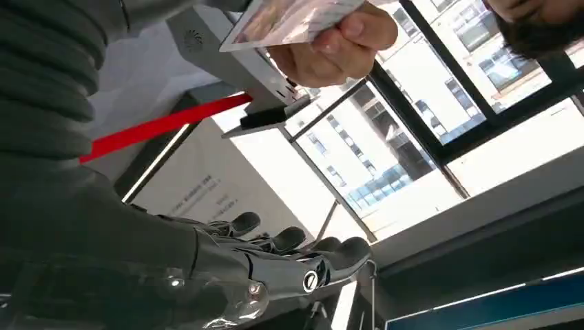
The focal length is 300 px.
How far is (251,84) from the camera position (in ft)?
4.06

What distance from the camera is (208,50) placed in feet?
4.03

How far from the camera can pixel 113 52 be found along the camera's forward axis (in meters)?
1.71
